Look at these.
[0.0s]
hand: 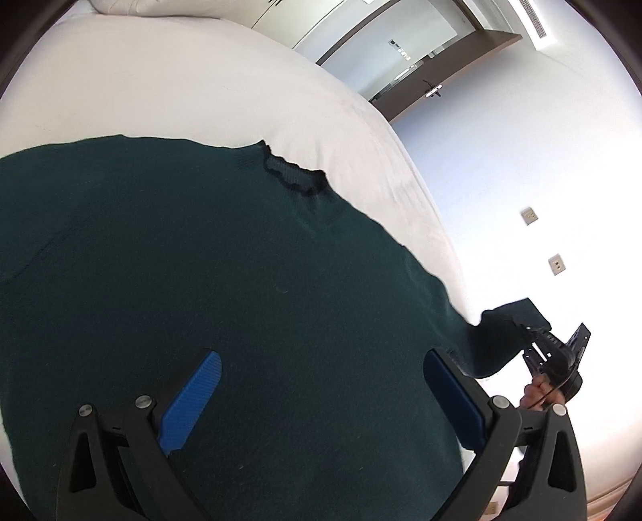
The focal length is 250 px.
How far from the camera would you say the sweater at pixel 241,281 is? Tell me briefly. The camera is 173 mm from the sweater at pixel 241,281.
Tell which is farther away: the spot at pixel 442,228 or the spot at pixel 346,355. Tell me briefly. Probably the spot at pixel 442,228.
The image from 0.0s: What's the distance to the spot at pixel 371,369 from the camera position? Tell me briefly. Its depth is about 219 mm.
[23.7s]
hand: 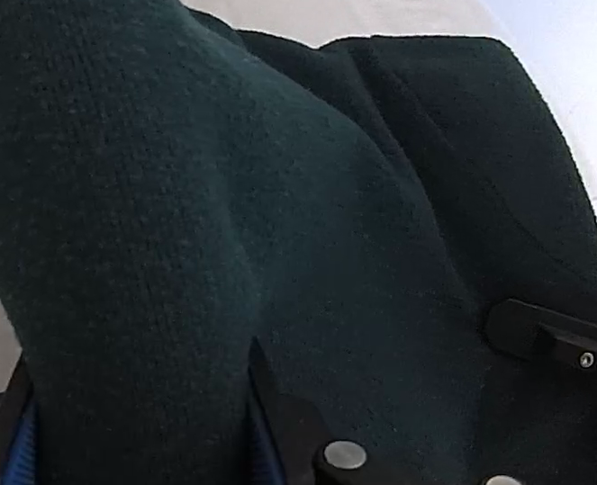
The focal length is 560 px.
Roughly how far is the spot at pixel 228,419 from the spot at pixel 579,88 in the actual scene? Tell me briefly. It comes to 1546 mm.
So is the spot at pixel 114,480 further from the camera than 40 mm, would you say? yes
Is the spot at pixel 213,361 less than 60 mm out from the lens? no
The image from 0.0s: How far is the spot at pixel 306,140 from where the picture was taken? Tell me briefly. It's roughly 373 mm from the lens.
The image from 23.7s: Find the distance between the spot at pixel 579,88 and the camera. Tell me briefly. Approximately 1343 mm.
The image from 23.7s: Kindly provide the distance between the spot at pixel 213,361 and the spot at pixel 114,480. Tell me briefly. Roughly 28 mm in a straight line.
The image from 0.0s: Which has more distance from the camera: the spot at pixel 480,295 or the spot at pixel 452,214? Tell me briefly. That's the spot at pixel 452,214.
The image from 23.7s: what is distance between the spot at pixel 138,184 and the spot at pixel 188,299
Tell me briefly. Around 20 mm.
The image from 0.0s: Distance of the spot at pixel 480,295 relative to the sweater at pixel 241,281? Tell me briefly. ~1474 mm
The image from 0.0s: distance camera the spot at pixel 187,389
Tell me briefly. About 74 mm.
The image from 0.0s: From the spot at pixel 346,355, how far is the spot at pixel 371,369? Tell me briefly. Around 33 mm.
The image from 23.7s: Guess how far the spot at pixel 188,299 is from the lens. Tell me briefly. Roughly 88 mm.
